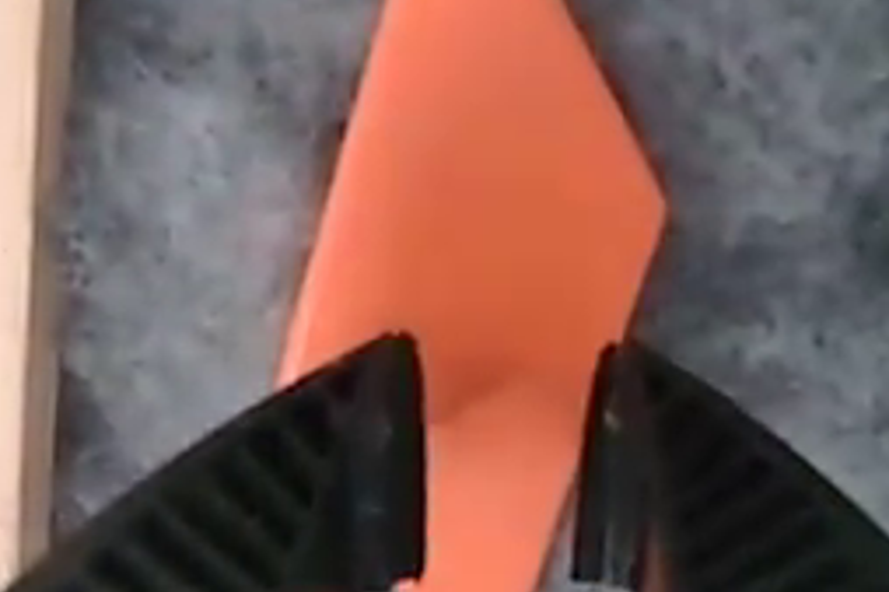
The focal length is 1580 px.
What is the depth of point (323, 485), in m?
0.11
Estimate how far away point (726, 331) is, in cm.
13.7
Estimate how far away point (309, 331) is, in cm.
13.2
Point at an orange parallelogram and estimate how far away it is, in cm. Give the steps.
Location: (481, 145)
Opposite edges: (319, 216), (634, 308)
Apparent span = √((634 - 319)² + (308 - 216)²) = 328 px
Actual span ≈ 2.7 cm
Distance = focal length × actual span / apparent span = 1580 × 2.7 / 328 = 13.0 cm
